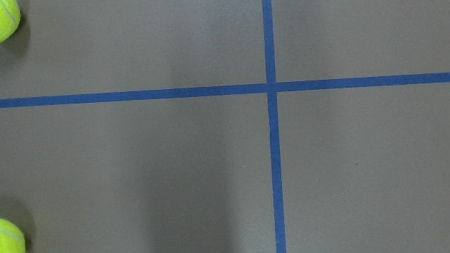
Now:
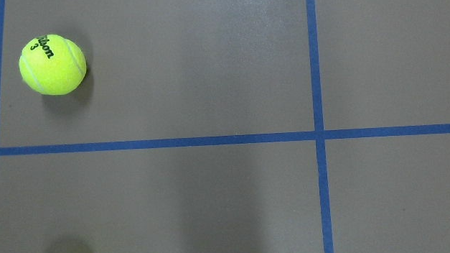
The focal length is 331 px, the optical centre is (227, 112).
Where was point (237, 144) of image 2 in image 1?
[185, 98]
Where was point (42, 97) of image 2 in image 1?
out of view
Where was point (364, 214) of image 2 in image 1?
[314, 168]
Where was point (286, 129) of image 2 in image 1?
[236, 81]
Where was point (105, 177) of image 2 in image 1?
[44, 134]
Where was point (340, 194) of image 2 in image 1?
[291, 148]
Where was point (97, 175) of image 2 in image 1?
[35, 132]
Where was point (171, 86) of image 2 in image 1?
[116, 36]
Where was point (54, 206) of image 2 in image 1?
out of view
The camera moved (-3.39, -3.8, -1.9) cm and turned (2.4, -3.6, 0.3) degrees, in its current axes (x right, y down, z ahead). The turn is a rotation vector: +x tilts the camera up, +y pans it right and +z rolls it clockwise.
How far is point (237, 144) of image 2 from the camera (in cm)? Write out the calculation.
Match in image 1: (185, 98)
Lens distortion: small
With the camera's turn undone = (185, 98) rotated by (-2.4, 3.6, -0.3) degrees = (206, 112)
Disparity in y = 112 - 144 = -32 px
Pixels from centre = 112 - 112 = 0 px
Depth = (focal length * move down - pixels from centre * move ahead) / disparity = (331 * (-3.8) - 0 * (-1.9)) / (-32) = (-1257.8 - 0) / (-32) = -1257.8 / (-32) = 39.3 cm
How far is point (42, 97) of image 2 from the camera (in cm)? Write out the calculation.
Match in image 1: out of view, so can't triangulate
Depth ≈ 42.5 cm
